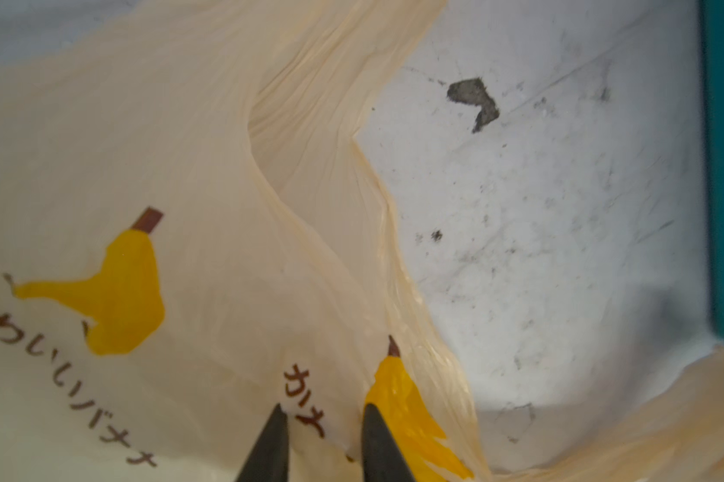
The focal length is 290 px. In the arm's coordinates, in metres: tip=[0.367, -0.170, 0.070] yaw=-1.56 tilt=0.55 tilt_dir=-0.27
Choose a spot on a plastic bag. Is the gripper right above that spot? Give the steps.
Plastic bag: pixel (97, 144)
Spot straight below the gripper: (326, 424)
Gap right in the image ≈ -0.090 m
Gap up in the image ≈ 0.097 m
Image right, in the arm's axes = (cos(yaw), sin(yaw)) = (cos(-1.56), sin(-1.56)) = (0.011, -1.000)
Image up, in the arm's axes = (-sin(yaw), cos(yaw)) = (1.000, 0.011)
Move = gap right × image right + gap up × image up = -0.090 × (0.011, -1.000) + 0.097 × (1.000, 0.011) = (0.096, 0.091) m
New position = tip + move = (0.367, -0.170) + (0.096, 0.091) = (0.463, -0.079) m
Length of the move = √(0.096² + 0.091²) = 0.132 m
Lined up (within 0.02 m)? 0.132 ≥ 0.02, so no
